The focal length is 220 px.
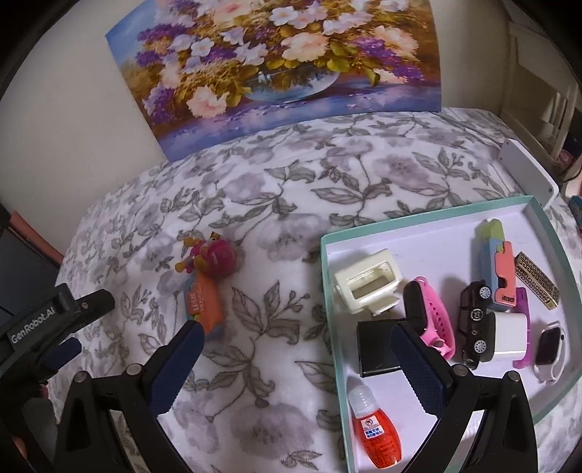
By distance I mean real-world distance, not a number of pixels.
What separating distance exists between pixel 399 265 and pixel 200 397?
9.22 inches

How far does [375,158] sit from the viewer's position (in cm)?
26.7

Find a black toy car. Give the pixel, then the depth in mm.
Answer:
(472, 321), 126 mm

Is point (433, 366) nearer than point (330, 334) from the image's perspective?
Yes

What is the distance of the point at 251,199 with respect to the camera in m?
0.284

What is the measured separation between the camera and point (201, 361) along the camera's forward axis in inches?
7.74

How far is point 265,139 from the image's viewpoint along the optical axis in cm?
35.4

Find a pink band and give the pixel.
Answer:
(435,321)

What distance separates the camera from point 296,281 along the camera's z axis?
215mm

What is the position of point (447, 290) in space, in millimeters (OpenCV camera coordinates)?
(139, 31, 168)

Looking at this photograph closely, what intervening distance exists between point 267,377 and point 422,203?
0.241 metres

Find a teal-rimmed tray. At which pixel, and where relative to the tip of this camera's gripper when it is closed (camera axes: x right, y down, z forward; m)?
(330,291), offset (0.027, -0.008, 0.048)

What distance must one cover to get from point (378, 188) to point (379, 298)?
0.469 feet

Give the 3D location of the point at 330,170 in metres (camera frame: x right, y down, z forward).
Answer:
(0.046, -0.111, 0.274)

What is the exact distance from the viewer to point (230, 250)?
0.730ft

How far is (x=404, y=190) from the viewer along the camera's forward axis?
0.766 ft

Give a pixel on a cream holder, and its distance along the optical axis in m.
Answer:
[367,285], 0.170 m

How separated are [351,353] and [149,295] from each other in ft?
0.860

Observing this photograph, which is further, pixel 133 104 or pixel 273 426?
pixel 133 104

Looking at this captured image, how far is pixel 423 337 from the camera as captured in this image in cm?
12.2

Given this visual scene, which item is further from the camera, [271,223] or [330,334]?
[271,223]

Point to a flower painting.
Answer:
(284,62)

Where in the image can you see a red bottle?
[374, 429]
